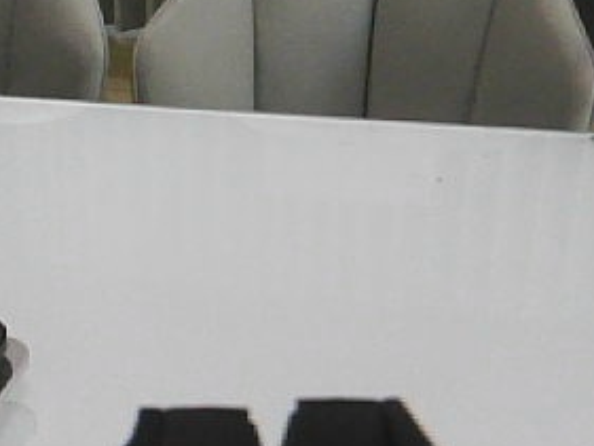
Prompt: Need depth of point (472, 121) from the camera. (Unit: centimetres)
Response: 114.9 centimetres.

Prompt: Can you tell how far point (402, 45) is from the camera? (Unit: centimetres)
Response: 117.5 centimetres.

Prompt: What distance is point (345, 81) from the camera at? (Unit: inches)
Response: 47.2 inches.

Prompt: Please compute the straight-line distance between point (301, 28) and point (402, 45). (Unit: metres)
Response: 0.116 metres.

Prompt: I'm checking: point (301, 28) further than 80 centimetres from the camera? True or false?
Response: True.

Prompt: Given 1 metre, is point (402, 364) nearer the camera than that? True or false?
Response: True.

